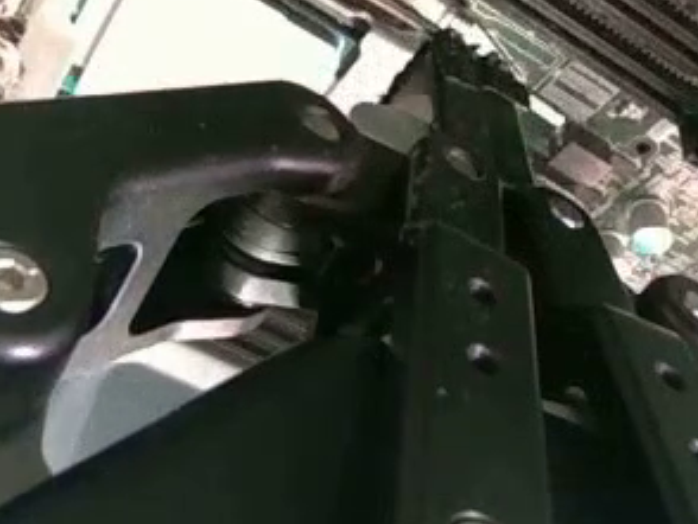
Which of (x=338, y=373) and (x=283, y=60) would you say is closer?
(x=338, y=373)

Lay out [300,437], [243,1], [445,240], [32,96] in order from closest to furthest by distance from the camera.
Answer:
[300,437] → [445,240] → [243,1] → [32,96]

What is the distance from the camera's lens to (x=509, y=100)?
0.462 feet

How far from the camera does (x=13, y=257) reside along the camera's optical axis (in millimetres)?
74

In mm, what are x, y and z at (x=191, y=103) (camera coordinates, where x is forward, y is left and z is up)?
(99, 17, 17)

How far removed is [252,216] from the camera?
0.352ft

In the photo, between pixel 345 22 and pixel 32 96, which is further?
pixel 32 96

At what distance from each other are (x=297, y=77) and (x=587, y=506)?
10.8cm

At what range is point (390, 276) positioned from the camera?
0.099 meters

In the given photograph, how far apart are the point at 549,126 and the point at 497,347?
10.3 centimetres

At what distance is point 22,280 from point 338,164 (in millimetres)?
43

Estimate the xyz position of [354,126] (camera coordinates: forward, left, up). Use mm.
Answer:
(114, -1, 17)

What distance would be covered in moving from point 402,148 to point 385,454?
5.8 centimetres

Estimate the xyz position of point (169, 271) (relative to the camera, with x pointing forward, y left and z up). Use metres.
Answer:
(0.108, 0.020, -0.001)

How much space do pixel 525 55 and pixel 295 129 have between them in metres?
0.077

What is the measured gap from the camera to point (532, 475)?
0.073 meters

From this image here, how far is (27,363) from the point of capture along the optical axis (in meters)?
0.069

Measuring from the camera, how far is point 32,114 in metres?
0.085

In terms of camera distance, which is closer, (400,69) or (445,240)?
(445,240)

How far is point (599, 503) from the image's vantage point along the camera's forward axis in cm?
8.3

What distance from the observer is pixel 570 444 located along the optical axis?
8.9cm

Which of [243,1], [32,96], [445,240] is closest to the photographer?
[445,240]

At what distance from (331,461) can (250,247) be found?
0.039 m
